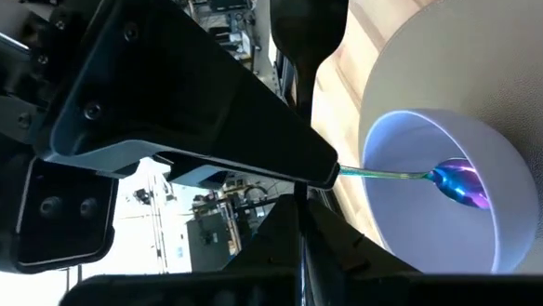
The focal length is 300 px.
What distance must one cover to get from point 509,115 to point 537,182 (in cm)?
5.1

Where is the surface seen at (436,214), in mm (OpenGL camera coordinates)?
(155, -58, -278)

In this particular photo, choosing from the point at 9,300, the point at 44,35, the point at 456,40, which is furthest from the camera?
the point at 9,300

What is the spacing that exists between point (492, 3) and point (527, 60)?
0.163 feet

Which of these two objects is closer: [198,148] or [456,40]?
[198,148]

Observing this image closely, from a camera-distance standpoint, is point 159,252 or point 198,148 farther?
point 159,252

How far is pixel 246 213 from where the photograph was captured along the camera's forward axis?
11.455 feet

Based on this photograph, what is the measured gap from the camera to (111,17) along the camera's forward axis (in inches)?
3.21

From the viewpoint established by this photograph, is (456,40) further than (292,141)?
Yes

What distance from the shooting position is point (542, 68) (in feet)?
0.625

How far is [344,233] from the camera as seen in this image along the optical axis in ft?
0.250

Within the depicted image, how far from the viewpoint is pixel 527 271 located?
0.756 ft

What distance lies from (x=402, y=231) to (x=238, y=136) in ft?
0.825

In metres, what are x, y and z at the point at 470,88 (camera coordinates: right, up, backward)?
(0.165, 0.053, -0.245)

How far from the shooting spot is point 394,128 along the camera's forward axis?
260 millimetres

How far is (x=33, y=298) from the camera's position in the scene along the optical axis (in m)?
2.736

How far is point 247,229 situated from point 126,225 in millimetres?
1463

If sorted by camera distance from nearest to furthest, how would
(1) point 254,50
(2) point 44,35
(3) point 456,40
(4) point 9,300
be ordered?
1. (2) point 44,35
2. (3) point 456,40
3. (4) point 9,300
4. (1) point 254,50

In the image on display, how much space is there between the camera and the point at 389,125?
25.6 centimetres

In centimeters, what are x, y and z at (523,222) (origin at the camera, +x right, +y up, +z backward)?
(15.0, -4.2, -17.4)

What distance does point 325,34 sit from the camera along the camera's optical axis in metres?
0.102

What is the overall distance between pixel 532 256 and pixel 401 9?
0.249 metres

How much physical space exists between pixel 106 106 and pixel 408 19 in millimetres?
300
